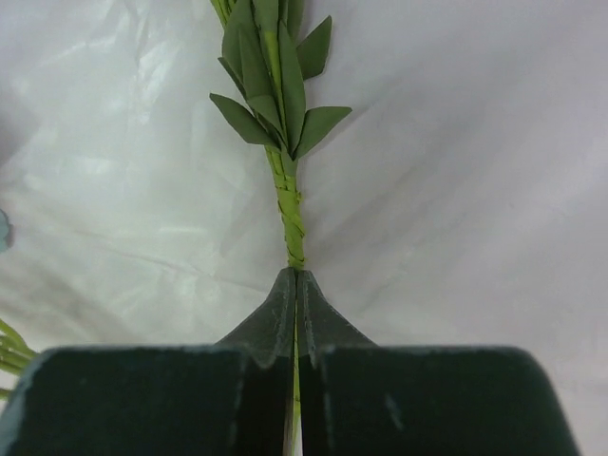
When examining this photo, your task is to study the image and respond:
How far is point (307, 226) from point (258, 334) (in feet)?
0.229

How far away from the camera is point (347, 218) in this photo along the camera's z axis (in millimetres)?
149

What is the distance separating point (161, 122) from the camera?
0.130 metres

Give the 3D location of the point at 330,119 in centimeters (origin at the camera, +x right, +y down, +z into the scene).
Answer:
(1.0, -3.8, 12.7)

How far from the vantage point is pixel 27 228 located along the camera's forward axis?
0.450ft

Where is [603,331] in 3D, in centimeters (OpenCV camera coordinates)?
(14.9, 5.1, 18.2)

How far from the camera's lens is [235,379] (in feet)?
0.109

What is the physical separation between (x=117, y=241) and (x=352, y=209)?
9.3 cm

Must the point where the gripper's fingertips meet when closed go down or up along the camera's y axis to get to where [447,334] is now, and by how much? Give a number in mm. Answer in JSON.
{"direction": "down", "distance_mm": 29}

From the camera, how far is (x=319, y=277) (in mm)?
157

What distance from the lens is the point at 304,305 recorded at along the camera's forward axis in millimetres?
105

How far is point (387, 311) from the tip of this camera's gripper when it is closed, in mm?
46

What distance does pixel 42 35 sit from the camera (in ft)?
0.389

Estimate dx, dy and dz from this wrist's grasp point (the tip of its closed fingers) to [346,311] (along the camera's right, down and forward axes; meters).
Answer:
(0.021, 0.015, 0.014)

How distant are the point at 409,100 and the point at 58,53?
12.1 cm

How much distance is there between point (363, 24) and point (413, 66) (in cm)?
2.3

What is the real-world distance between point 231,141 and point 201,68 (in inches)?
1.02

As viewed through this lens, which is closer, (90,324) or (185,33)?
(185,33)

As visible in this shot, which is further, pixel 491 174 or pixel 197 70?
pixel 491 174

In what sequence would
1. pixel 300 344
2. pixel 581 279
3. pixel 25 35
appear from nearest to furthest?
pixel 300 344
pixel 25 35
pixel 581 279

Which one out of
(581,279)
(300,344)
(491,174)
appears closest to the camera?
(300,344)

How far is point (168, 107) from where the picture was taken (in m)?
0.129

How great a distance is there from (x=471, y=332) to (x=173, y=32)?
0.175m

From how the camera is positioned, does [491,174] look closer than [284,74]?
No

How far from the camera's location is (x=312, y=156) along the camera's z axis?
0.458 ft

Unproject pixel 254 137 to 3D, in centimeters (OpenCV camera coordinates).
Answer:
(-1.6, -3.0, 12.3)

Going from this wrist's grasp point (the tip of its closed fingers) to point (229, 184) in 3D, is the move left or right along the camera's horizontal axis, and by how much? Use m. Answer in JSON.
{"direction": "left", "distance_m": 0.026}
